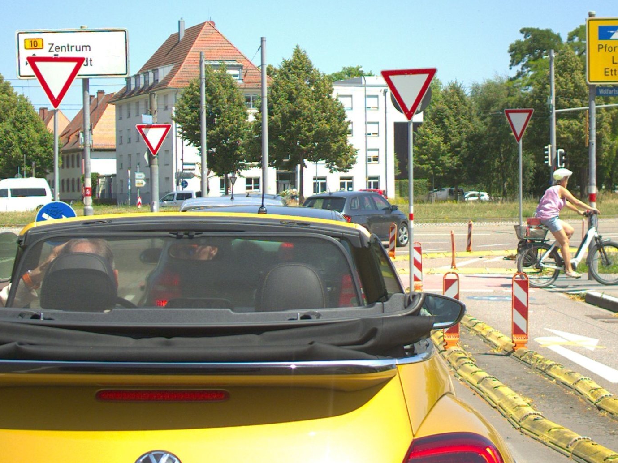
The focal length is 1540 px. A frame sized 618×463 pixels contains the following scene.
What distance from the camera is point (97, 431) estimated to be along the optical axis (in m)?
3.47

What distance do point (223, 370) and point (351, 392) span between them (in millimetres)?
358

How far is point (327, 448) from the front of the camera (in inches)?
136

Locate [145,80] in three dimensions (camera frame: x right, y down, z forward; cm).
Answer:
(-275, -252, 2576)

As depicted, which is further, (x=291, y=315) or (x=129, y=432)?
(x=291, y=315)

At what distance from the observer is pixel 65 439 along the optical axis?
11.2 ft

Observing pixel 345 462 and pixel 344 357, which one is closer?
pixel 345 462

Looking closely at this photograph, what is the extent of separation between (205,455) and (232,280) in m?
1.31

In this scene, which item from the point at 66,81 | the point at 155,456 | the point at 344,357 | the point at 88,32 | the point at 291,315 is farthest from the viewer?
the point at 88,32

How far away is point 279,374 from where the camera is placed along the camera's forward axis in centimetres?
365

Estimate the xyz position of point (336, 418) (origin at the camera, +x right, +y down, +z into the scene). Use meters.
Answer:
(0.06, 0.42, 3.50)

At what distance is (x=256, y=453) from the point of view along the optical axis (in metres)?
3.45

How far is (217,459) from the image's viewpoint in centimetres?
339

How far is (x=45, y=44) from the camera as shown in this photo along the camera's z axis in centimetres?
2519

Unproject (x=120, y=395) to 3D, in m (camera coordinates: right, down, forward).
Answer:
(-0.43, 0.37, 3.46)

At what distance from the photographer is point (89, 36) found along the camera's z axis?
25335 mm

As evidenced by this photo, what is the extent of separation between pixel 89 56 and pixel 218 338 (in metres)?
22.0

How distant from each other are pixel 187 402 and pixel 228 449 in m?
0.17

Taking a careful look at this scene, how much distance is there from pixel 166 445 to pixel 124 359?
339 mm

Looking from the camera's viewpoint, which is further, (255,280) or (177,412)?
(255,280)

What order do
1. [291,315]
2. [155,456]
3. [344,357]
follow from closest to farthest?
[155,456], [344,357], [291,315]

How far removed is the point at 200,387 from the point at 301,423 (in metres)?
0.25

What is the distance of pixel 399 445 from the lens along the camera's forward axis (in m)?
3.49
